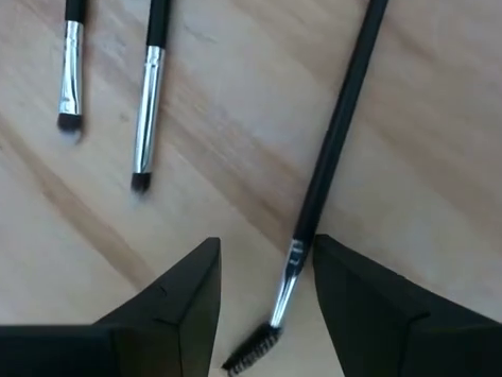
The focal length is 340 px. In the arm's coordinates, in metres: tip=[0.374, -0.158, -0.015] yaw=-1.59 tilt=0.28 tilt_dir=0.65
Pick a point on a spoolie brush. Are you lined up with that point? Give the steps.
Spoolie brush: pixel (263, 339)
Going straight down, the gripper lands at: (261, 249)
Error right in the picture ≈ 0.002 m
Error up in the picture ≈ -0.028 m
Picture right, in the arm's axes = (cos(yaw), sin(yaw)) = (cos(-1.59), sin(-1.59)) = (-0.019, -1.000)
Picture up, in the arm's axes = (-sin(yaw), cos(yaw)) = (1.000, -0.019)
Move = error right * picture right + error up * picture up = 0.002 * (-0.019, -1.000) + (-0.028) * (1.000, -0.019) = (-0.028, -0.001) m
Goal = tip + move = (0.374, -0.158) + (-0.028, -0.001) = (0.346, -0.159) m
Length of the move = sqrt((-0.028)^2 + (-0.001)^2) = 0.028 m
Lined up (within 0.02 m)? 0.028 >= 0.02, so no
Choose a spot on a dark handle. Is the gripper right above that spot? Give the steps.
Dark handle: pixel (346, 104)
Going straight down, the gripper lands at: (261, 249)
Error right in the picture ≈ 0.023 m
Error up in the picture ≈ 0.043 m
Picture right, in the arm's axes = (cos(yaw), sin(yaw)) = (cos(-1.59), sin(-1.59)) = (-0.019, -1.000)
Picture up, in the arm's axes = (-sin(yaw), cos(yaw)) = (1.000, -0.019)
Move = error right * picture right + error up * picture up = 0.023 * (-0.019, -1.000) + 0.043 * (1.000, -0.019) = (0.043, -0.024) m
Goal = tip + move = (0.374, -0.158) + (0.043, -0.024) = (0.417, -0.182) m
Length of the move = sqrt(0.043^2 + (-0.024)^2) = 0.049 m
Lined up (within 0.02 m)? 0.049 >= 0.02, so no
